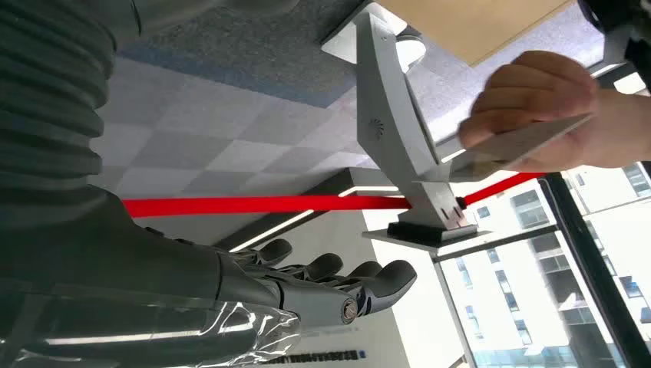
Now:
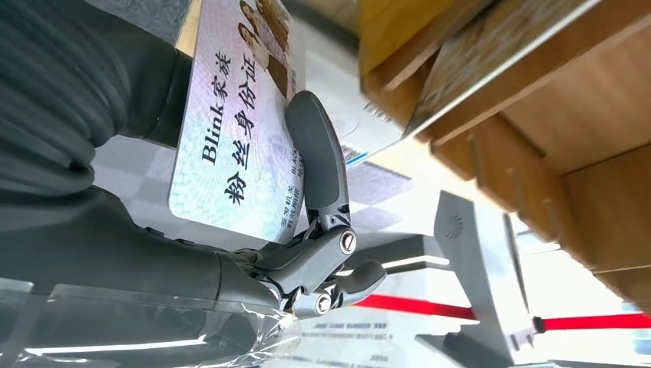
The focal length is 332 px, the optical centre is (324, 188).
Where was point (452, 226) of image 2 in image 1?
[373, 129]
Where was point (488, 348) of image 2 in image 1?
[425, 225]
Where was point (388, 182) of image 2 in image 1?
[305, 113]
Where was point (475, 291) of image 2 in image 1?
[405, 181]
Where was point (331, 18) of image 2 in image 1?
out of view
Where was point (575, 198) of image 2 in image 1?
out of view
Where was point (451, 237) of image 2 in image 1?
[374, 139]
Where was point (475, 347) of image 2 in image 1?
[415, 227]
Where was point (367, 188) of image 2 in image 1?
[286, 127]
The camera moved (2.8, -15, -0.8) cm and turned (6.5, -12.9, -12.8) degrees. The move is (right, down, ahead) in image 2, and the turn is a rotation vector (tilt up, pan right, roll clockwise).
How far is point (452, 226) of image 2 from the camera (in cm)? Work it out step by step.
In image 1: (373, 129)
Lens distortion: small
Corrected for the turn = (373, 129) rotated by (-6.5, 12.9, 12.8) degrees = (460, 186)
Shift in y = 186 - 226 = -40 px
Pixels from centre = 186 - 188 = -2 px
Depth = (focal length * move down - pixels from centre * move ahead) / shift = (332 * (-15) - (-2) * (-0.8)) / (-40) = (-4980 - 1.6) / (-40) = -4981.6 / (-40) = 124.5 cm
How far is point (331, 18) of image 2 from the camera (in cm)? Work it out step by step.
In image 1: out of view, so can't triangulate
Estimated depth ≈ 15.4 cm
